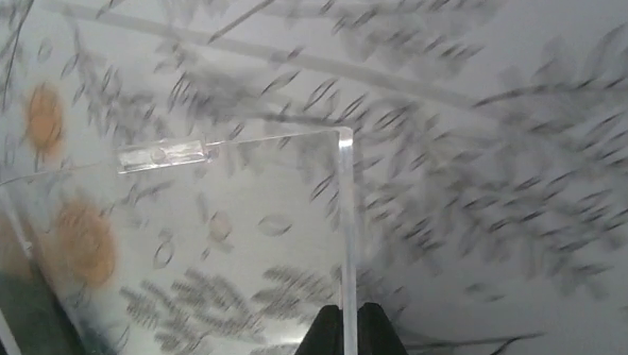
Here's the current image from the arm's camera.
- Could you work out the distance between the surface at (244, 351) and the surface at (340, 152)?
- Measured in 3D, the distance from the surface at (244, 351) to the surface at (340, 152) is 0.059 m.
- Which is nearer in depth, the surface at (340, 152) or the surface at (244, 351)?
- Measured from the camera, the closer of the surface at (340, 152) and the surface at (244, 351) is the surface at (340, 152).
- I want to know how far the surface at (410, 326) is from the camera.
- Measured from the camera, the surface at (410, 326) is 0.091 m away.
